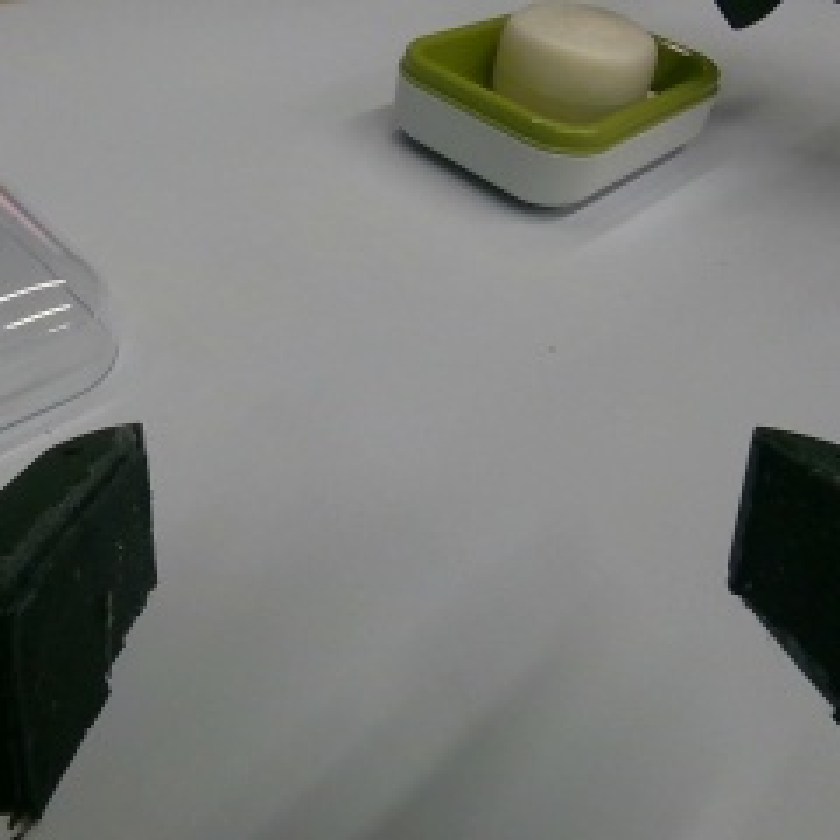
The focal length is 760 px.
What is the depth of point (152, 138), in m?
0.30
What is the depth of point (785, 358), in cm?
25.6
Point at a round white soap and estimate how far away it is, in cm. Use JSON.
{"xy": [575, 54], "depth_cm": 29.5}
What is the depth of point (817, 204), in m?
0.34
